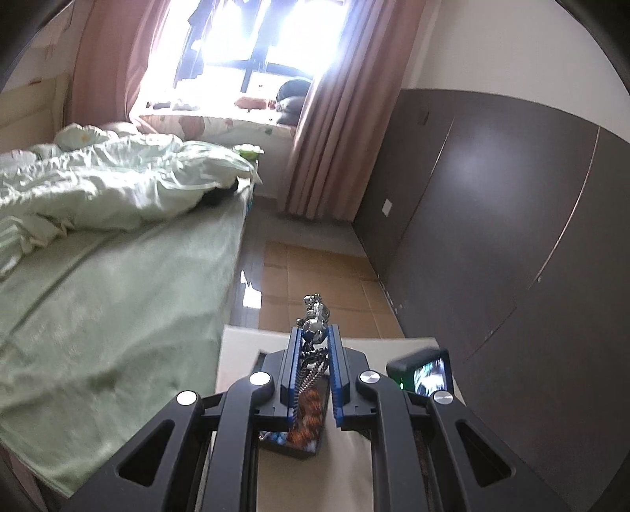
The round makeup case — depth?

I don't see any round makeup case in this image.

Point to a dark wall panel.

x=512, y=236

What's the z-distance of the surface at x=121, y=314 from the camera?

31.5 cm

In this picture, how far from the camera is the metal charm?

13.6 cm

